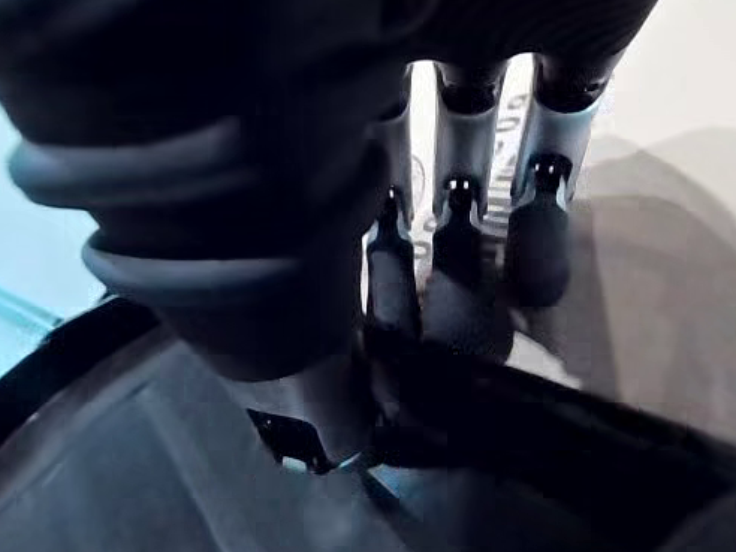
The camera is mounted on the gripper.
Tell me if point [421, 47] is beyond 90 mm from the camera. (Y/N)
N
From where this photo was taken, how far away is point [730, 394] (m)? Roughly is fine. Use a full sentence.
The range from the camera to point [730, 394] is 0.09 m.
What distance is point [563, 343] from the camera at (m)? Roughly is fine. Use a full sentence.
The z-distance from the camera to point [563, 343] is 0.11 m.
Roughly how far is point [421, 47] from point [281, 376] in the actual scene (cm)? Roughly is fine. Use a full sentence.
distance from point [421, 47] to point [281, 376] is roughly 6 cm
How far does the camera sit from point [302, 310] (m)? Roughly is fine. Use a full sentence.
The z-distance from the camera to point [302, 310] is 0.07 m.
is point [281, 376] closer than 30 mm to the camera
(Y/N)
N
